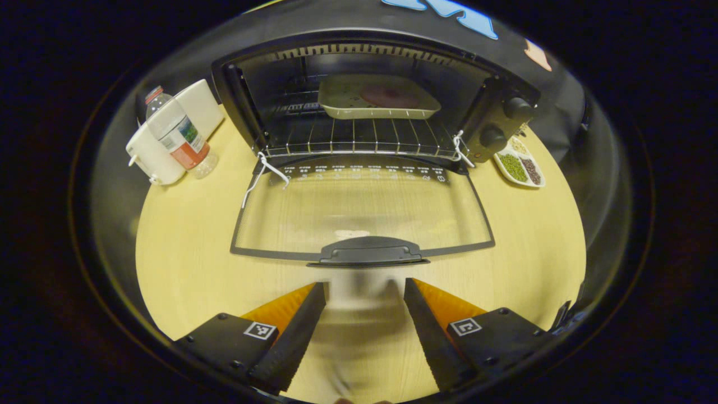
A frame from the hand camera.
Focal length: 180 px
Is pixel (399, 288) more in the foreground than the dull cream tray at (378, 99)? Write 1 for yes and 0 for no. 1
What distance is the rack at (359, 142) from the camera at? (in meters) 0.199 meters.
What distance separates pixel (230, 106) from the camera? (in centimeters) 12.2 centimeters.
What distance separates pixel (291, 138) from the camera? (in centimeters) 21.8 centimeters.
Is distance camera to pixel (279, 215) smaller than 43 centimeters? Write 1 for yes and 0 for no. 1
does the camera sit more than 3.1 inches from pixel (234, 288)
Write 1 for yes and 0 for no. 1
